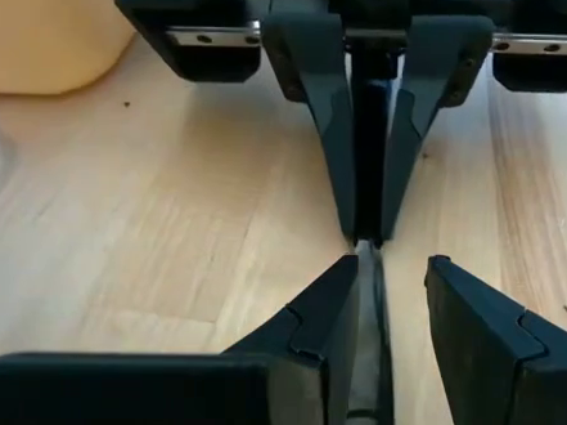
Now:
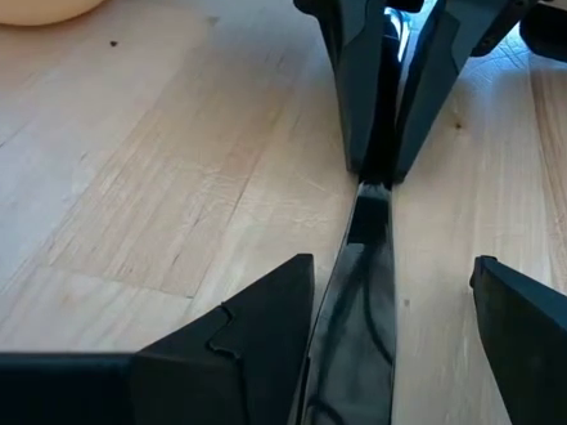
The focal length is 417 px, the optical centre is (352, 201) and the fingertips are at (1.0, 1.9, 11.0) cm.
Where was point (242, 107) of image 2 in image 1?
[240, 156]
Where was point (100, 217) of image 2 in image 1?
[134, 260]
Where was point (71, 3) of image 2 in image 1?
[87, 69]
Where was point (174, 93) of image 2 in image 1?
[182, 147]
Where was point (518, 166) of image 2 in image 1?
[476, 187]
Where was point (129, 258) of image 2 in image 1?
[161, 293]
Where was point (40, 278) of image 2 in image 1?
[94, 314]
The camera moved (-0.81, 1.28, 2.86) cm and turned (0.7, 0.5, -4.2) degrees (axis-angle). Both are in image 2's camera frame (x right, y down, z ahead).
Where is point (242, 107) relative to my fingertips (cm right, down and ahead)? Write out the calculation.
In image 1: (240, 156)
Lens distortion: small
Corrected for the turn = (240, 156) rotated by (-0.7, -0.5, 4.2) degrees = (240, 153)
Parallax in y = 153 - 107 = 46 px
Pixels from centre = 153 - 201 = -48 px
Depth = (focal length * move down - pixels from centre * move ahead) / parallax = (417 * 1.28 - (-48) * 2.86) / 46 = (533.76 - (-137.28)) / 46 = 671.04 / 46 = 14.6 cm
Right of the camera = (x - centre x) * depth / focal length = (242 - 352) * 14.6 / 417 = -3.9 cm
Down from the camera = (y - centre y) * depth / focal length = (107 - 201) * 14.6 / 417 = -3.3 cm
Offset = (right, down, depth) - fingertips = (-3.9, -3.3, 14.6) - (1.0, 1.9, 11.0) = (-4.9, -5.2, 3.6) cm
Between the fingers? no
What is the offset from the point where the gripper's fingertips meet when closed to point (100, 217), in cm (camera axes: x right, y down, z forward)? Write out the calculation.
In image 1: (134, 260)
Lens distortion: small
Corrected for the turn = (134, 260) rotated by (-0.7, -0.5, 4.2) degrees = (125, 249)
Parallax in y = 249 - 217 = 32 px
Pixels from centre = 249 - 201 = 48 px
Depth = (focal length * move down - pixels from centre * move ahead) / parallax = (417 * 1.28 - 48 * 2.86) / 32 = (533.76 - 137.28) / 32 = 396.48 / 32 = 12.4 cm
Right of the camera = (x - centre x) * depth / focal length = (100 - 352) * 12.4 / 417 = -7.5 cm
Down from the camera = (y - centre y) * depth / focal length = (217 - 201) * 12.4 / 417 = 0.5 cm
Offset = (right, down, depth) - fingertips = (-7.5, 0.5, 12.4) - (1.0, 1.9, 11.0) = (-8.5, -1.4, 1.4) cm
Between the fingers? no
